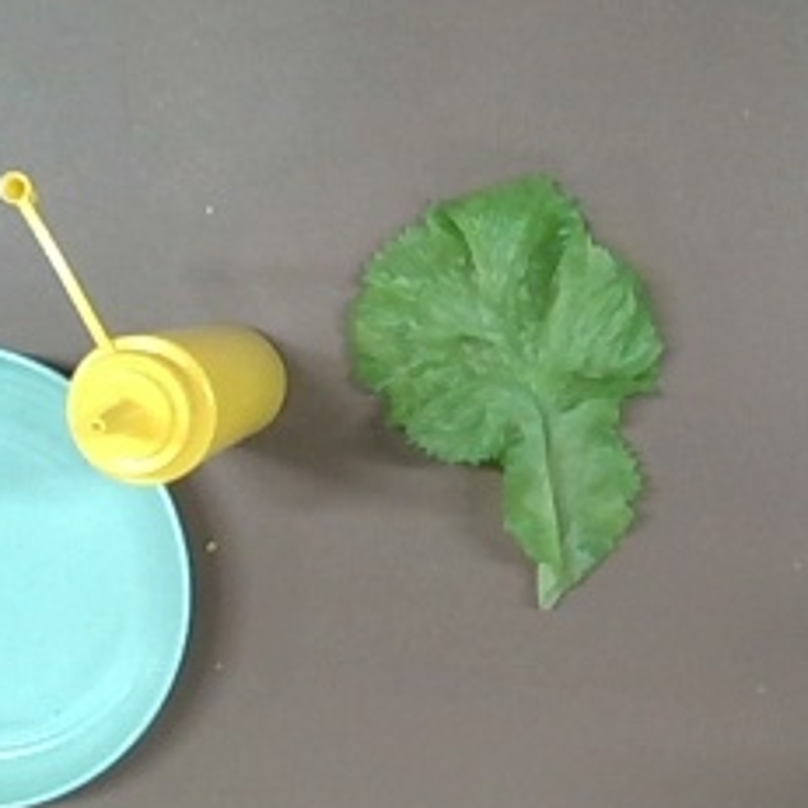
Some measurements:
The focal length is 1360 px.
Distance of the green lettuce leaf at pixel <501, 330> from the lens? about 543 millimetres
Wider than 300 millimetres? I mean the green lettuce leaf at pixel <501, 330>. no
